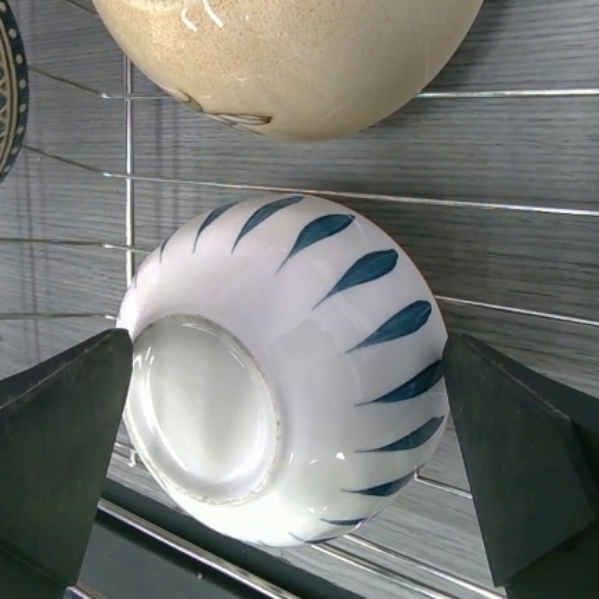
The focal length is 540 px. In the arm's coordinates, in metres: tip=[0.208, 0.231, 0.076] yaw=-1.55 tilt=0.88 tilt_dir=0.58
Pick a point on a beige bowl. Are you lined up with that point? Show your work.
Beige bowl: at (303, 44)
Spot straight below the gripper: (285, 345)
Offset right in the image: about 0.014 m
Offset up in the image: about 0.074 m
Image right, in the arm's axes = (cos(yaw), sin(yaw)) = (cos(-1.55), sin(-1.55)) = (0.021, -1.000)
Image up, in the arm's axes = (-sin(yaw), cos(yaw)) = (1.000, 0.021)
Move = offset right * image right + offset up * image up = 0.014 * (0.021, -1.000) + 0.074 * (1.000, 0.021) = (0.074, -0.012) m
Goal = tip + move = (0.208, 0.231) + (0.074, -0.012) = (0.282, 0.219) m
Length of the move = sqrt(0.074^2 + (-0.012)^2) = 0.075 m
Lined up (within 0.02 m)? 0.075 >= 0.02, so no
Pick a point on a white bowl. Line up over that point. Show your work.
White bowl: at (288, 399)
Spot straight below the gripper: (285, 345)
Offset right in the image: about 0.012 m
Offset up in the image: about -0.007 m
Image right, in the arm's axes = (cos(yaw), sin(yaw)) = (cos(-1.55), sin(-1.55)) = (0.021, -1.000)
Image up, in the arm's axes = (-sin(yaw), cos(yaw)) = (1.000, 0.021)
Move = offset right * image right + offset up * image up = 0.012 * (0.021, -1.000) + (-0.007) * (1.000, 0.021) = (-0.007, -0.012) m
Goal = tip + move = (0.208, 0.231) + (-0.007, -0.012) = (0.201, 0.219) m
Length of the move = sqrt((-0.007)^2 + (-0.012)^2) = 0.014 m
Lined up already (within 0.02 m)? 0.014 < 0.02, so yes
